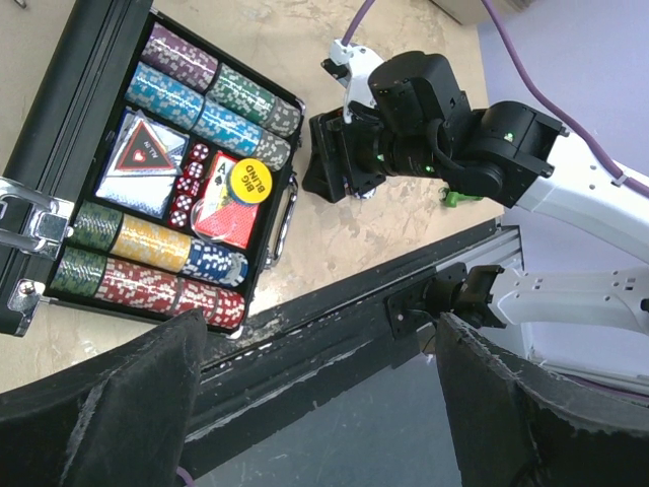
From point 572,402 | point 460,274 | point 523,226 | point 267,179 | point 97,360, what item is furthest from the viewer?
point 523,226

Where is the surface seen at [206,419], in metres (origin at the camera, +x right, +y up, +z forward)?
(-0.133, -0.198, 0.493)

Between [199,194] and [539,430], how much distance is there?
1.457 ft

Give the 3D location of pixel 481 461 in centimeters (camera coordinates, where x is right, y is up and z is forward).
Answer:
(3.6, -5.0, 9.8)

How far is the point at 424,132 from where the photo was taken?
39.9cm

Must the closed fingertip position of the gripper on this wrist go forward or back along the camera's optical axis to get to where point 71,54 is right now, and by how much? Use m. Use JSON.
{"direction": "forward", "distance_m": 0.062}

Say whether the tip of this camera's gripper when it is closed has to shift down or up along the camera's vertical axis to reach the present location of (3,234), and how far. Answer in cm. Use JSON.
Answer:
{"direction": "up", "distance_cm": 2.9}

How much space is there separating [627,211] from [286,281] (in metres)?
0.378

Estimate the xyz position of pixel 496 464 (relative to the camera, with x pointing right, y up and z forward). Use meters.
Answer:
(0.036, -0.046, 0.088)

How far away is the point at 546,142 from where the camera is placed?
0.373 metres

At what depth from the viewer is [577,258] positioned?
2.613ft

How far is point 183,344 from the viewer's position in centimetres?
12.4

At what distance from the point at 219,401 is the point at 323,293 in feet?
0.626

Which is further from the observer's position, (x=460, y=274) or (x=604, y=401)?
(x=460, y=274)

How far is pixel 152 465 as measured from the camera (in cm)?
10.5

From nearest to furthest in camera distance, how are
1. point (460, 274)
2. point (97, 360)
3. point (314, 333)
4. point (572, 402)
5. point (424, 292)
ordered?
1. point (572, 402)
2. point (97, 360)
3. point (314, 333)
4. point (424, 292)
5. point (460, 274)

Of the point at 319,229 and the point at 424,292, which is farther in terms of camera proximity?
the point at 424,292

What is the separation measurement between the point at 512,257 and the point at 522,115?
1.849ft

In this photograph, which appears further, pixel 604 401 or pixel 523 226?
pixel 523 226

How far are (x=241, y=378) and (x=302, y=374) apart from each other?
3.35 inches

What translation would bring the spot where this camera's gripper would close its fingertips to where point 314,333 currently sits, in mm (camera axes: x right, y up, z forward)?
(-11, -95, 438)

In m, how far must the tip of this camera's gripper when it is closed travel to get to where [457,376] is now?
0.050

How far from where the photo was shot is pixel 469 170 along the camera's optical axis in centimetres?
37.3

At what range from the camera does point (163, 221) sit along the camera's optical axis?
0.447 meters

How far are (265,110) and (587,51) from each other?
0.562 metres

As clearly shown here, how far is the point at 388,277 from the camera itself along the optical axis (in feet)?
2.211

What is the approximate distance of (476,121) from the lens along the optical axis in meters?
0.404
